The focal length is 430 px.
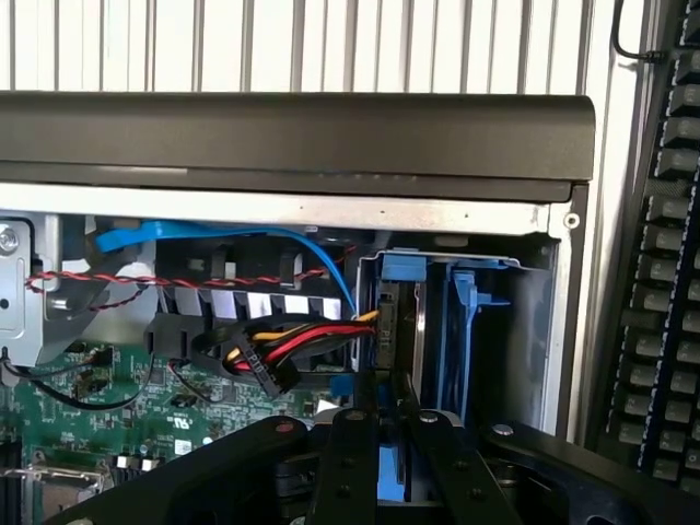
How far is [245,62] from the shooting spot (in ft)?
1.08

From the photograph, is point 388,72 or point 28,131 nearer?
point 28,131

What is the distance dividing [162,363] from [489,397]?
0.810ft

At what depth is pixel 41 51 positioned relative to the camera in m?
0.35

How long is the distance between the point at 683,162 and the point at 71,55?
1.476ft

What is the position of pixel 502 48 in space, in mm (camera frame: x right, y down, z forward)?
(109, -156, 305)

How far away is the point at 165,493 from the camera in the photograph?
0.247 feet

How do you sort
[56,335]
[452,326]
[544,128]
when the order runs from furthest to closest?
[56,335] > [452,326] > [544,128]

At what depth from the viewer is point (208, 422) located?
0.33 m

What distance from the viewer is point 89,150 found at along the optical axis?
0.16 m

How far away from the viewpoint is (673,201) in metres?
0.26

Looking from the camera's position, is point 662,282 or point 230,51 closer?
point 662,282

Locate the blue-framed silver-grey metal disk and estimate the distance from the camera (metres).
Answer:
[396, 328], 0.169 metres

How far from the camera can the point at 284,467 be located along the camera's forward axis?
95 millimetres

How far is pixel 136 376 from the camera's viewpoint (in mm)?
333

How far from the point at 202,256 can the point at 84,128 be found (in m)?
0.09

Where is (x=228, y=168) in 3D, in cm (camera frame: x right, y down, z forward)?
(-4.3, -3.5, 15.3)

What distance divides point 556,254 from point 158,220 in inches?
5.75
